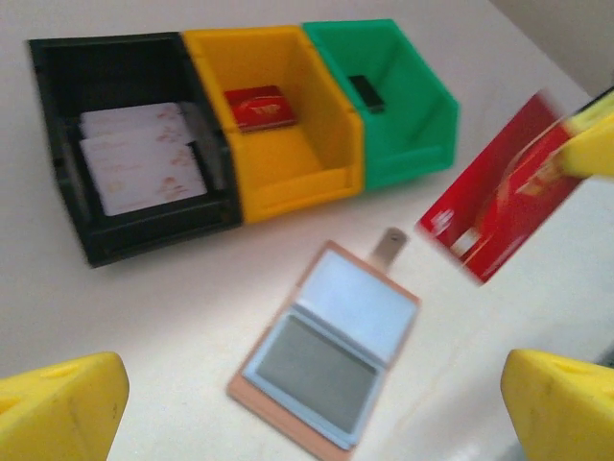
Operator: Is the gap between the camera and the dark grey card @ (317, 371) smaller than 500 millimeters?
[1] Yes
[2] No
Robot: [1] Yes
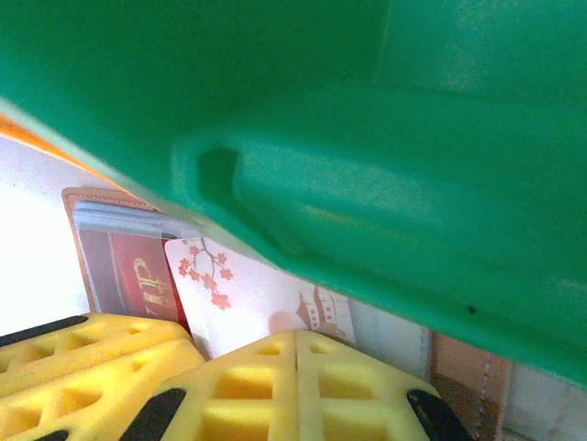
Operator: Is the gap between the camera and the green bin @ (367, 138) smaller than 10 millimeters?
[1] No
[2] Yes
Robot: [1] No
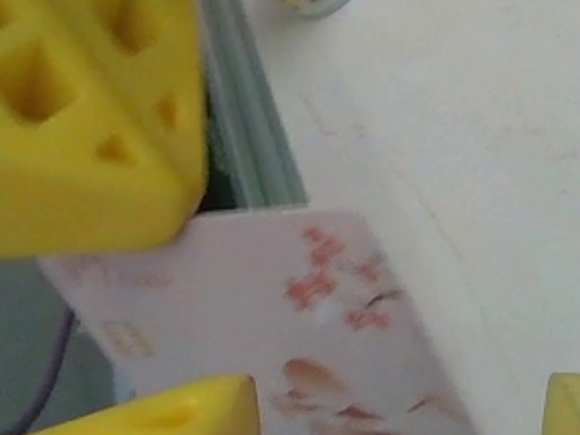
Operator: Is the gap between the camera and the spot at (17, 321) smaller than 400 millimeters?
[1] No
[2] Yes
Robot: [1] No
